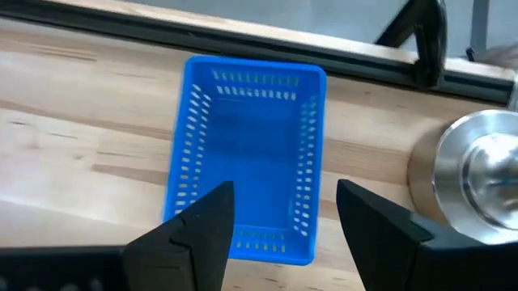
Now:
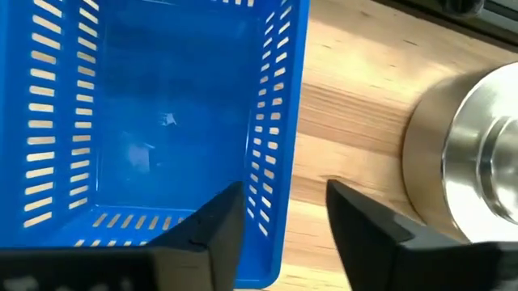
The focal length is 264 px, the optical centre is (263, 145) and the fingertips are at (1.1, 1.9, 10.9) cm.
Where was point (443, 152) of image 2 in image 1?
[433, 179]
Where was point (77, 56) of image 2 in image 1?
[199, 133]
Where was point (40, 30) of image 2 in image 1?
[189, 122]
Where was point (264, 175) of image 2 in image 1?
[304, 199]
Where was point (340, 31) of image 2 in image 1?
[352, 105]
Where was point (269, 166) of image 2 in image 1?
[306, 192]
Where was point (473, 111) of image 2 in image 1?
[449, 147]
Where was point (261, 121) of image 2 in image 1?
[300, 167]
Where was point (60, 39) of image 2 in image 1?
[195, 125]
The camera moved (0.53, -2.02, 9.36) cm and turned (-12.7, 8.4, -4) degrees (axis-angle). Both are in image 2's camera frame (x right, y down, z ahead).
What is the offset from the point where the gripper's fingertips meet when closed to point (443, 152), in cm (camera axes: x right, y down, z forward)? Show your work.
Match in image 1: (433, 179)
Lens distortion: small
With the camera's turn undone = (433, 179) rotated by (12.7, -8.4, 4) degrees = (381, 129)
Shift in x = 381 - 443 = -62 px
Pixels from centre = 381 - 263 = 118 px
Depth = (focal length * move right - pixels from centre * move ahead) / shift = (264 * 0.53 - 118 * 9.36) / (-62) = (139.92 - 1104.48) / (-62) = -964.56 / (-62) = 15.6 cm
Right of the camera = (x - centre x) * depth / focal length = (443 - 263) * 15.6 / 264 = 10.6 cm
Down from the camera = (y - centre y) * depth / focal length = (152 - 145) * 15.6 / 264 = 0.4 cm
From the fingertips = (right, down, depth) - fingertips = (10.6, 0.4, 15.6) - (1.1, 1.9, 10.9) = (9.5, -1.5, 4.7) cm
Between the fingers? no
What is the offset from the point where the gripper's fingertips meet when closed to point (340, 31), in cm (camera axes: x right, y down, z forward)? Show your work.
Match in image 1: (352, 105)
Lens distortion: small
With the camera's turn undone = (352, 105) rotated by (12.7, -8.4, 4) degrees = (319, 50)
Shift in x = 319 - 340 = -21 px
Pixels from centre = 319 - 263 = 56 px
Depth = (focal length * move right - pixels from centre * move ahead) / shift = (264 * 0.53 - 56 * 9.36) / (-21) = (139.92 - 524.16) / (-21) = -384.24 / (-21) = 18.3 cm
Right of the camera = (x - centre x) * depth / focal length = (340 - 263) * 18.3 / 264 = 5.3 cm
Down from the camera = (y - centre y) * depth / focal length = (31 - 145) * 18.3 / 264 = -7.9 cm
From the fingertips = (right, down, depth) - fingertips = (5.3, -7.9, 18.3) - (1.1, 1.9, 10.9) = (4.2, -9.8, 7.4) cm
Between the fingers? no
